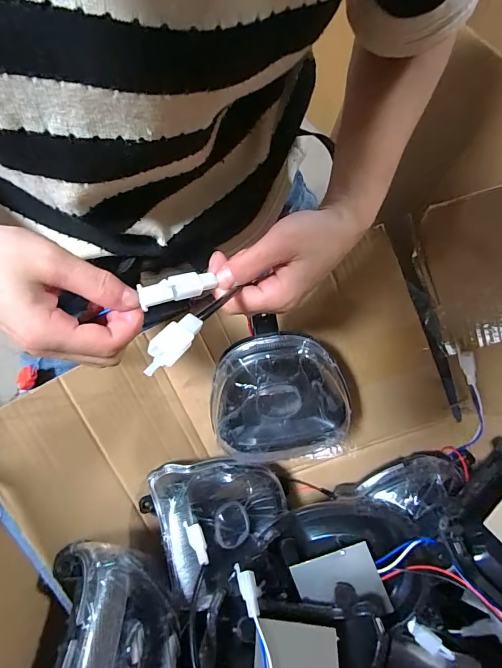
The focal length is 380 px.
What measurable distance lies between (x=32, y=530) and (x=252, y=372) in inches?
8.53

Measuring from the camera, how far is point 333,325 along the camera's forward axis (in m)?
0.377

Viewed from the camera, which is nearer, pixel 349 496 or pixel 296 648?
pixel 296 648

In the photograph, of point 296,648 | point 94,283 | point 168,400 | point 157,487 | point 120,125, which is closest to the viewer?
point 120,125

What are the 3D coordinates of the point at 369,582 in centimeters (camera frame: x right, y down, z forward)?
(10.1, 21.1, 32.4)

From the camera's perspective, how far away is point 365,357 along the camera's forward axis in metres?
0.387

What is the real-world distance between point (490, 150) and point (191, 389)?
39.0 cm

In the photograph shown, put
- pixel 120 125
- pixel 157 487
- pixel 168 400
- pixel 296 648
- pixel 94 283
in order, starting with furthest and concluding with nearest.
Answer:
pixel 168 400 > pixel 157 487 > pixel 296 648 > pixel 94 283 > pixel 120 125

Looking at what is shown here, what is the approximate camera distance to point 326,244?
242 millimetres

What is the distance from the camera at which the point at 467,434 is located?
1.307 feet

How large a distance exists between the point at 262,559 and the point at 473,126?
47.6cm

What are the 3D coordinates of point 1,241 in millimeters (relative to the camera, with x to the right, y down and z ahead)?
(-122, -45, 187)

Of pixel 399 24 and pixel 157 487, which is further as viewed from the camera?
pixel 157 487

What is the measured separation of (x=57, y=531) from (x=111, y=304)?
0.740ft

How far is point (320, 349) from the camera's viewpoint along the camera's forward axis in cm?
32.6

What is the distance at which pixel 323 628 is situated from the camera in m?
0.295

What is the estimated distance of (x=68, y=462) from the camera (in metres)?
0.334

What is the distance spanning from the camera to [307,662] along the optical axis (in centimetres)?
28.0

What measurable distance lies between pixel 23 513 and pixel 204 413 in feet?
0.583

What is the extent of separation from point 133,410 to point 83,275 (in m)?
0.202

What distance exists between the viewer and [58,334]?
0.195 metres

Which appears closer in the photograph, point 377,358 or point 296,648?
point 296,648

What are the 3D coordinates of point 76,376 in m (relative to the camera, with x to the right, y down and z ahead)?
(-0.157, 0.039, 0.345)
